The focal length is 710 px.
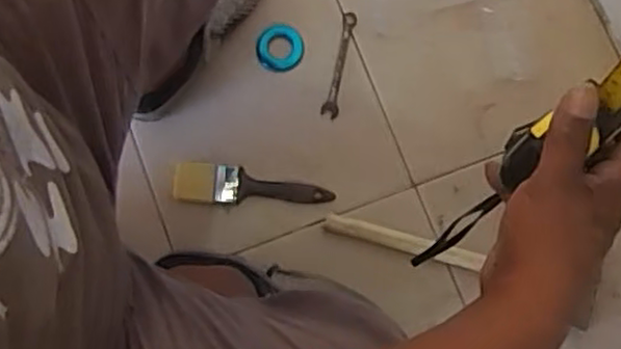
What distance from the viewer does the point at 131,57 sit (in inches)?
20.39

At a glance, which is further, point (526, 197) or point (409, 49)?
point (409, 49)

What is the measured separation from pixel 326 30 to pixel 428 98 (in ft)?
0.510

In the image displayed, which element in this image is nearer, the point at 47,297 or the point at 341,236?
the point at 47,297

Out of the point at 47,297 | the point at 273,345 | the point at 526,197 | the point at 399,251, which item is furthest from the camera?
the point at 399,251

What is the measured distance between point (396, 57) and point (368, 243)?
24.2cm

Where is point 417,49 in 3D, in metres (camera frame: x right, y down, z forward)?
(0.136, -0.159, 0.901)

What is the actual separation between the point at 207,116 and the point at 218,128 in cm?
2.2

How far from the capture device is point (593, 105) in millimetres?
394

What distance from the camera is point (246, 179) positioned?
0.869 metres

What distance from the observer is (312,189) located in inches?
33.92

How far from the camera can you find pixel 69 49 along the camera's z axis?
49.1 centimetres

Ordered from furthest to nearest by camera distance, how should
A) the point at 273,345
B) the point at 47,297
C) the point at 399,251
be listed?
1. the point at 399,251
2. the point at 273,345
3. the point at 47,297

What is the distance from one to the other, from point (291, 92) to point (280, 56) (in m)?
0.049

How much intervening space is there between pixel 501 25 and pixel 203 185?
0.422m

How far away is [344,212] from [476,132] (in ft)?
0.636

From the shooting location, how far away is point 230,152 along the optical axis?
87.6 cm

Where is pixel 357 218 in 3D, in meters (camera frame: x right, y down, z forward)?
(0.056, 0.053, 0.850)

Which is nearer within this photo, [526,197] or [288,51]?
[526,197]

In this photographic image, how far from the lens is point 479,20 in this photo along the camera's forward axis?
0.894 meters

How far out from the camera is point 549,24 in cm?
88.9

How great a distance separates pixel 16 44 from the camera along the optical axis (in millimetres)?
476

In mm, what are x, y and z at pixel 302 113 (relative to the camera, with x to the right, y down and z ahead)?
(-10, -76, 890)
